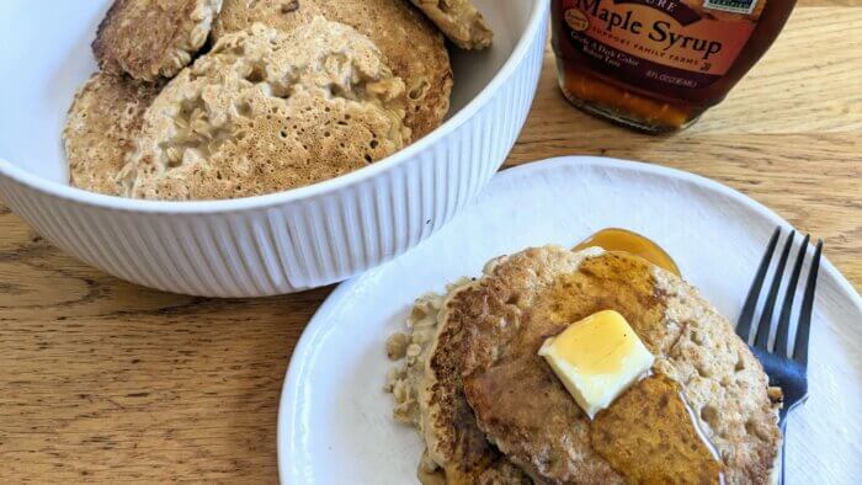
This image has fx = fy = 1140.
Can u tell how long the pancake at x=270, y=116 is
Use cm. 11.2 cm
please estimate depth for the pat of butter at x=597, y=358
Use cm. 40.0 cm
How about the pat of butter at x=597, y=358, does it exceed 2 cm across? Yep
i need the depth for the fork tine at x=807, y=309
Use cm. 46.1 cm
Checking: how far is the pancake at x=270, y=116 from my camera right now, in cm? 42.3 cm
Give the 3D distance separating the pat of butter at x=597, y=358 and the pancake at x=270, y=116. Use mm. 149 mm
